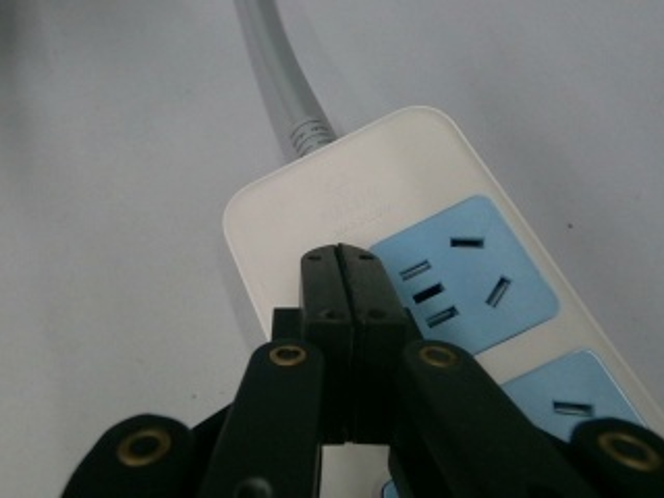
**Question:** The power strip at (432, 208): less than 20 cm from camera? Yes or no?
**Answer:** Yes

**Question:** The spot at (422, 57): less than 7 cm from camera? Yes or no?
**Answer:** No

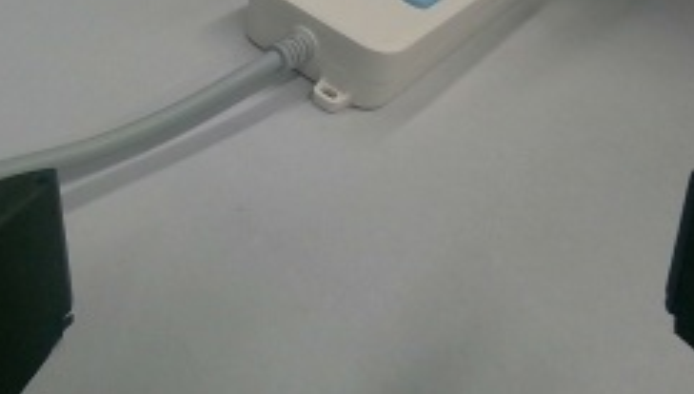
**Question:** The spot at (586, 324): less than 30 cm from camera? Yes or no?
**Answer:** Yes

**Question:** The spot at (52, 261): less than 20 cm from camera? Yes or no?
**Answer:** Yes

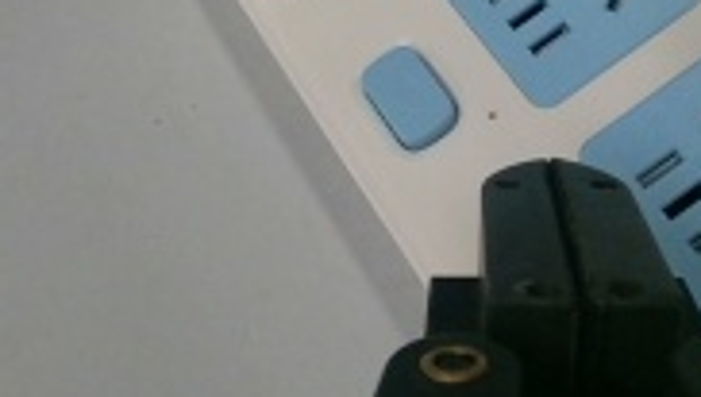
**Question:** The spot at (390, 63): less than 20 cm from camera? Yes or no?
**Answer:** Yes

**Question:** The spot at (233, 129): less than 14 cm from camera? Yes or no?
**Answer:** No

